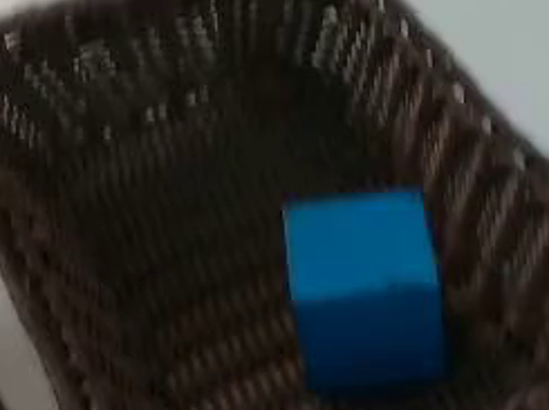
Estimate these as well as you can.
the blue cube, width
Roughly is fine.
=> 5 cm.
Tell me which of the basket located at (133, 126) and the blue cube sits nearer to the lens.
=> The blue cube.
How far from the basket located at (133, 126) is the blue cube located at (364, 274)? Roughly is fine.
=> 19 cm.
